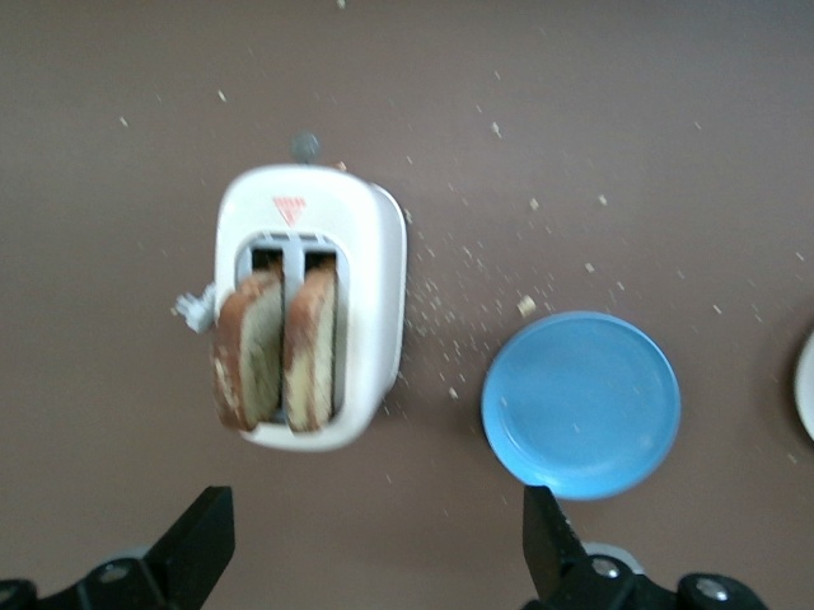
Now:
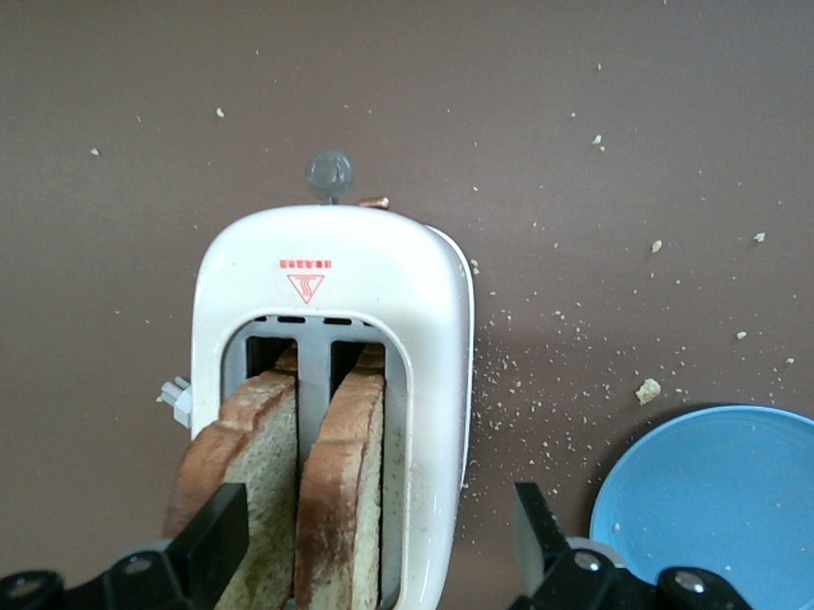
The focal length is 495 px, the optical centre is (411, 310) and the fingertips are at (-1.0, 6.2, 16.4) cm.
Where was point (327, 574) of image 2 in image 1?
[300, 351]
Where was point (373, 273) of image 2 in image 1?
[330, 208]
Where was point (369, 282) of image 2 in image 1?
[328, 214]
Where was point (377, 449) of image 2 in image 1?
[330, 309]
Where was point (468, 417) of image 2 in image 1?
[401, 319]
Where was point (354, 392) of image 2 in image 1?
[317, 277]
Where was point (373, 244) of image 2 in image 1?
[330, 190]
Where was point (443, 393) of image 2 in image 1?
[371, 282]
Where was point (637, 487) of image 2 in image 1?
[518, 373]
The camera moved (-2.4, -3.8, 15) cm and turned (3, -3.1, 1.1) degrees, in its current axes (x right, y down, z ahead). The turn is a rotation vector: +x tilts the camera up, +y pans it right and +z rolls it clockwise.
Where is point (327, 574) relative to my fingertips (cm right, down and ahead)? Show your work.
Match in image 1: (300, 351)
Lens distortion: small
Corrected for the turn = (300, 351) rotated by (-3, 3.1, -1.1) degrees = (328, 379)
Shift in y = 379 - 574 = -195 px
Pixels from centre = 379 - 310 = 69 px
Depth = (focal length · move down - pixels from centre · move ahead) / shift = (495 · (-3.8) - 69 · 15) / (-195) = (-1881 - 1035) / (-195) = -2916 / (-195) = 15.0 cm
Right of the camera = (x - centre x) · depth / focal length = (327 - 411) · 15.0 / 495 = -2.5 cm
Down from the camera = (y - centre y) · depth / focal length = (574 - 310) · 15.0 / 495 = 8.0 cm
From the fingertips = (right, down, depth) - fingertips = (-2.5, 8.0, 15.0) - (-1.0, 6.2, 16.4) = (-1.5, 1.8, -1.4) cm
Between the fingers? maybe
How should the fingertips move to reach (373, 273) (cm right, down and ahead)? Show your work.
Match in image 1: (330, 208)
Lens distortion: small
Corrected for the turn = (330, 208) rotated by (-3, 3.1, -1.1) degrees = (356, 237)
Shift in y = 237 - 273 = -36 px
Pixels from centre = 237 - 310 = -73 px
Depth = (focal length · move down - pixels from centre · move ahead) / shift = (495 · (-3.8) - (-73) · 15) / (-36) = (-1881 - (-1095)) / (-36) = -786 / (-36) = 21.8 cm
Right of the camera = (x - centre x) · depth / focal length = (373 - 411) · 21.8 / 495 = -1.7 cm
Down from the camera = (y - centre y) · depth / focal length = (273 - 310) · 21.8 / 495 = -1.6 cm
From the fingertips = (right, down, depth) - fingertips = (-1.7, -1.6, 21.8) - (-1.0, 6.2, 16.4) = (-0.7, -7.8, 5.4) cm
Between the fingers? no
